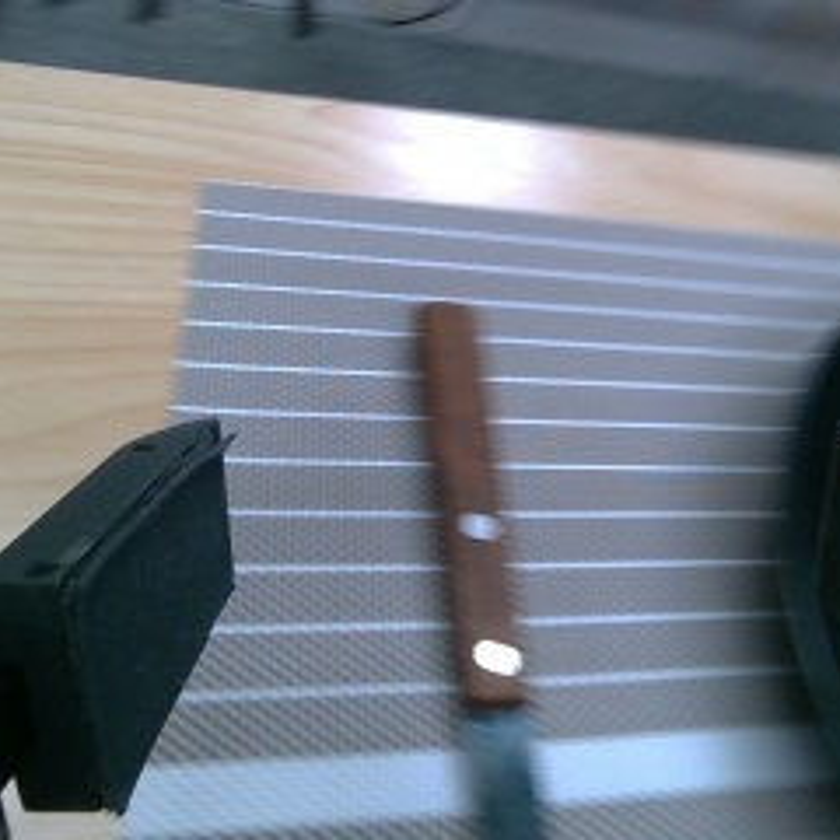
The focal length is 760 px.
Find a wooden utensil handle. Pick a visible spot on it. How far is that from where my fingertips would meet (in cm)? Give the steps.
Where the fingertips would meet: pixel (523, 470), depth: about 11.4 cm
Wooden utensil handle: pixel (488, 638), depth: about 15.6 cm
Ahead = object depth - fingertip depth = 15.6 - 11.4 = 4.2 cm
Right of the fingertips: about -0.4 cm
Down from the fingertips: about 3.7 cm
Straight-line distance = sqrt(ahead^2 + right^2 + down^2) = sqrt(4.2^2 + (-0.4)^2 + 3.7^2) = 5.6 cm
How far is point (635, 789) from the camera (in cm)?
15.3
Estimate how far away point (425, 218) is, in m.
0.226
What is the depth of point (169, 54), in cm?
123.8
